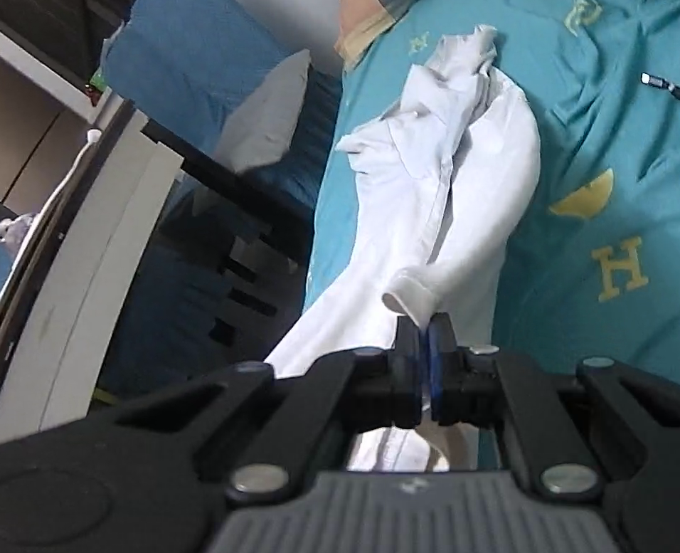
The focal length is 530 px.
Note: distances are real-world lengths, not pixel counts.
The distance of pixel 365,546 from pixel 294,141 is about 131.9 cm.
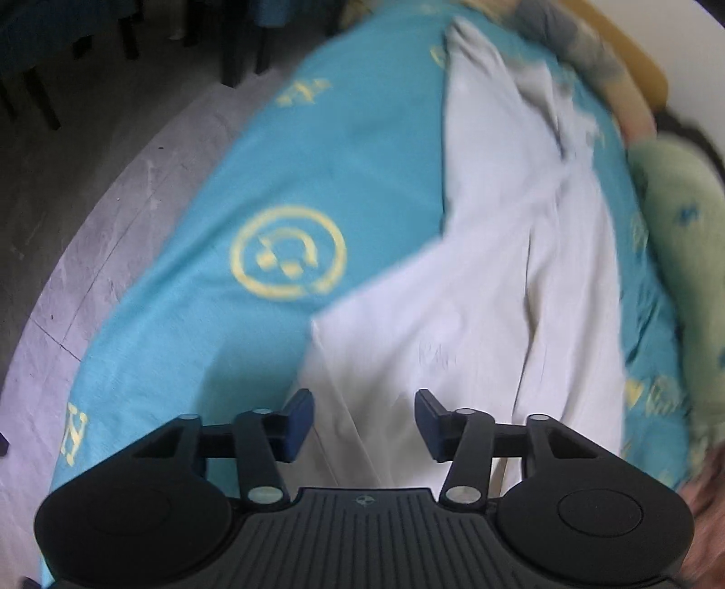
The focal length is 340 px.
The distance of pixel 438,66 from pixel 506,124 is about 11.3 cm.
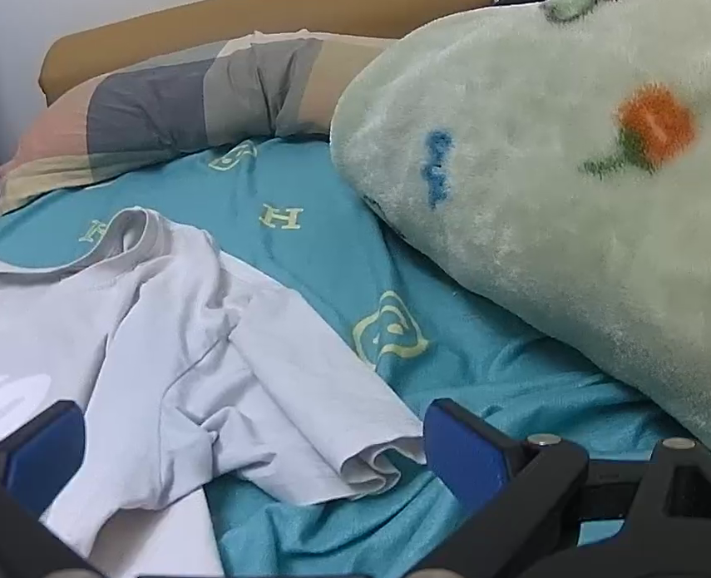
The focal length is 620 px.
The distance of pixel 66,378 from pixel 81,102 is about 53.1 cm.
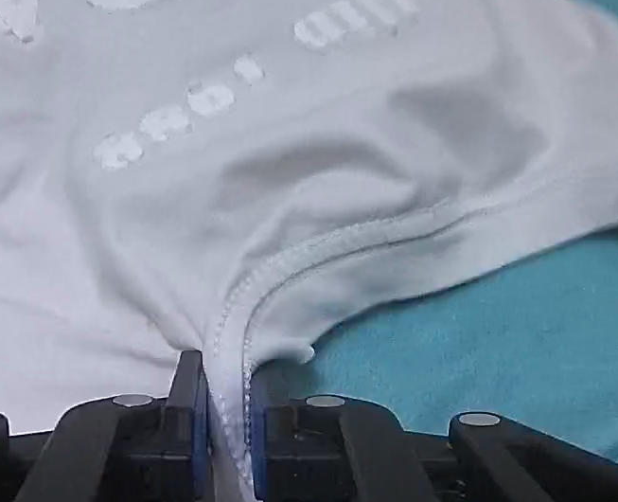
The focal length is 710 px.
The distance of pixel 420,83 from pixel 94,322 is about 11.8 cm.
